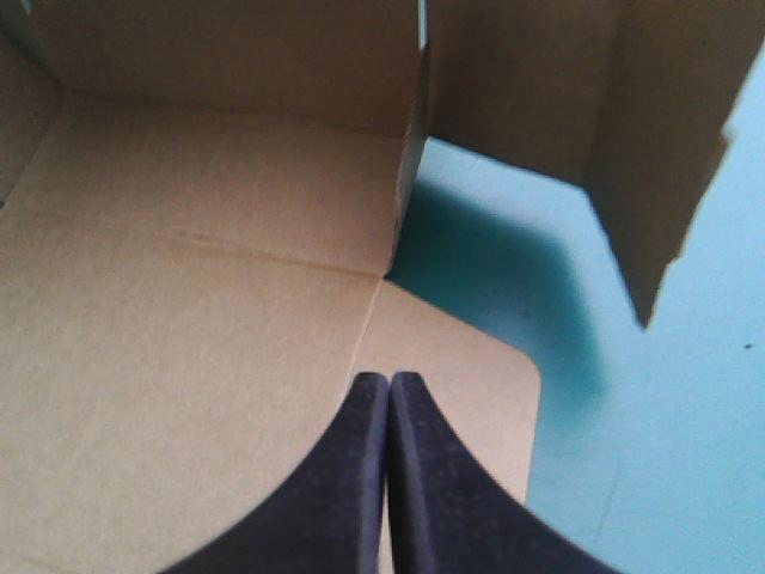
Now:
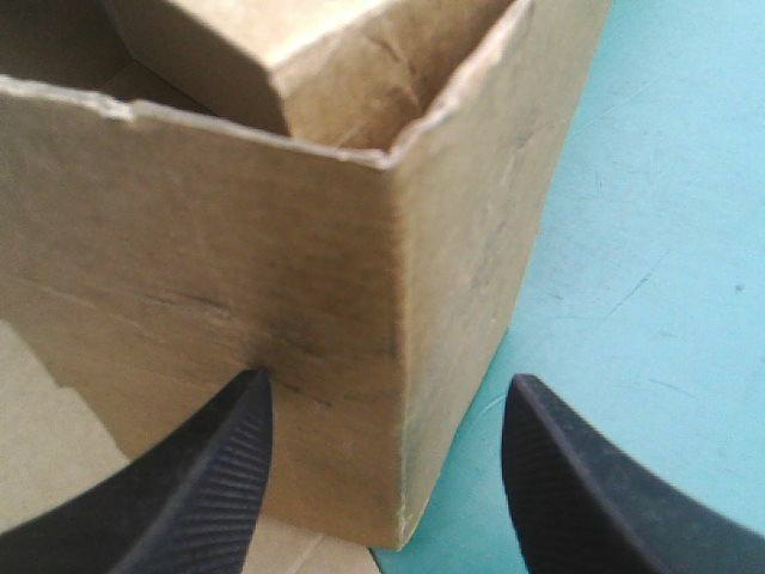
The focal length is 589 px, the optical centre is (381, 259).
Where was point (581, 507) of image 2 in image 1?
on the gripper
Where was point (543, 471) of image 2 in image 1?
on the gripper
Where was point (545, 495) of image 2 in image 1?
on the gripper
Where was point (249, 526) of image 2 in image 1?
on the gripper
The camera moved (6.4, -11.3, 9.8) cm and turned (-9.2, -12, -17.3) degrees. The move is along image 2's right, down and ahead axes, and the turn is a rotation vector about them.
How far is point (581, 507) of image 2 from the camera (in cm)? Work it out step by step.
Same point in image 1: it moves with the camera, so can't triangulate
Depth by eye ≈ 8.0 cm
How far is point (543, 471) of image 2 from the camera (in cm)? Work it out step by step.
Same point in image 1: it moves with the camera, so can't triangulate
Depth by eye ≈ 9.6 cm
